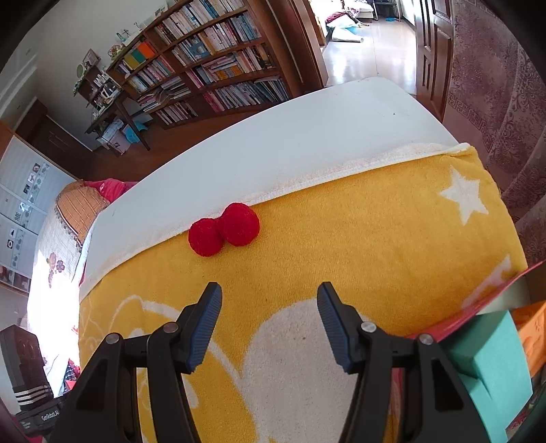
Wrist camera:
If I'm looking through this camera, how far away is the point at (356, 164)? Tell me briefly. Its depth is about 185 millimetres.
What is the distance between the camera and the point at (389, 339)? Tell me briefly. About 65 millimetres.
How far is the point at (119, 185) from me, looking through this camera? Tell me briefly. 1057 millimetres or so.
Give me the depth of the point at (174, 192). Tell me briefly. 315 millimetres.
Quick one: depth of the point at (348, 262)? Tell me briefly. The point at (348, 262) sits about 167 millimetres away.
